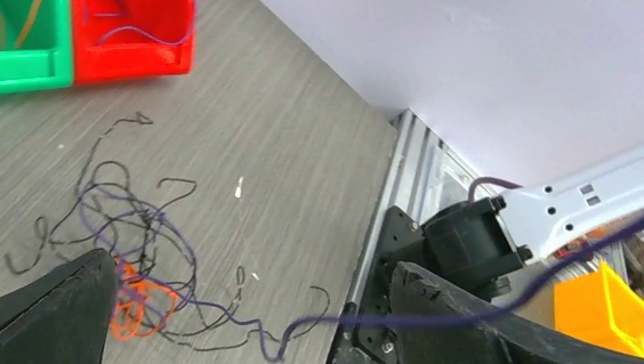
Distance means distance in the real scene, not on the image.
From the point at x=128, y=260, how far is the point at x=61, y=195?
70 millimeters
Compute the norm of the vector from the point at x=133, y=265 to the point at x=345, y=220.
255 millimeters
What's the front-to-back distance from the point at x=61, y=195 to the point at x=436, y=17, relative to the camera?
323 millimeters
